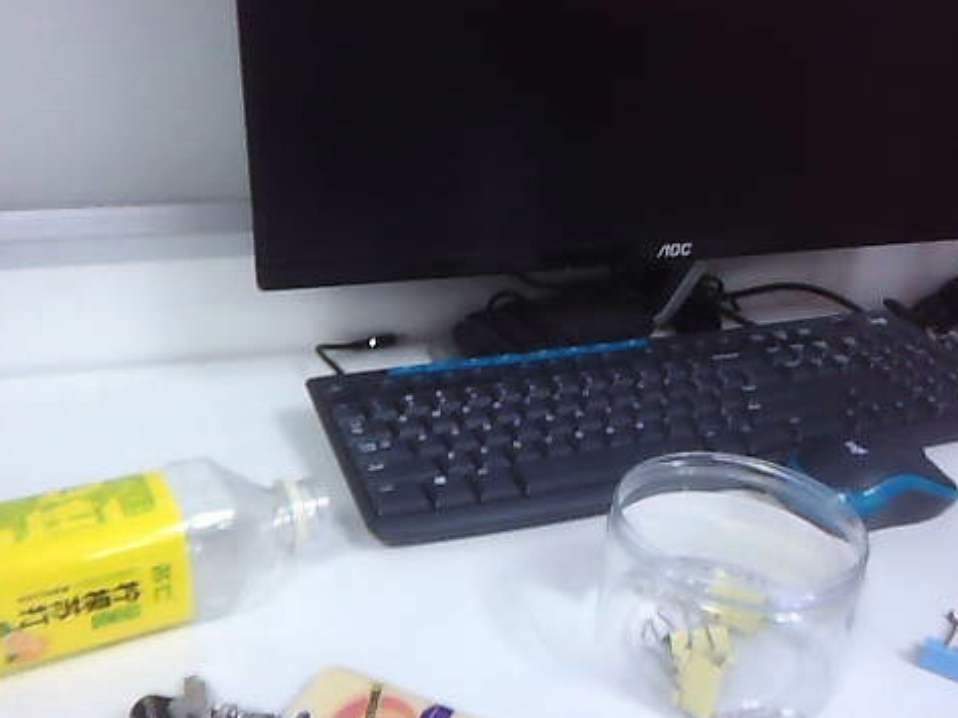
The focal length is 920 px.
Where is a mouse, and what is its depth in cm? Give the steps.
Location: (890, 481)
Edge pixels: (835, 441), (930, 518)
Span in the image = sqrt((930 - 835)^2 + (518 - 441)^2) = 122 px
Actual span ≈ 6.3 cm
Depth = focal length * actual span / span in the image = 920 * 6.3 / 122 = 47.5 cm
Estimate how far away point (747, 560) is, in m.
0.40
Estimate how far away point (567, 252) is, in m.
0.59
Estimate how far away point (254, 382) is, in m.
0.61
